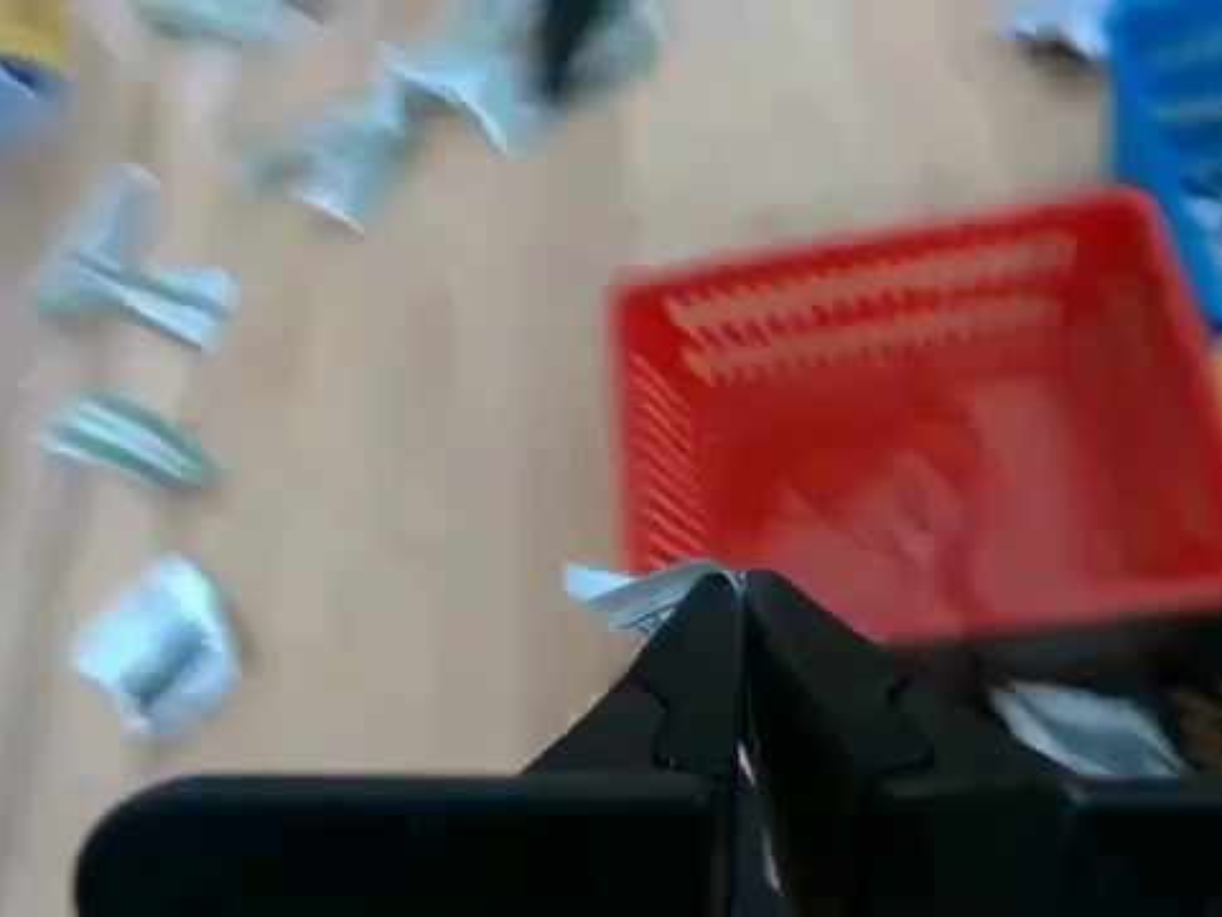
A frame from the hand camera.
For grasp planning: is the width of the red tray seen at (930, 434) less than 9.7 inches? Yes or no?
Yes
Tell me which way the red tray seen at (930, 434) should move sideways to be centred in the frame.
Left
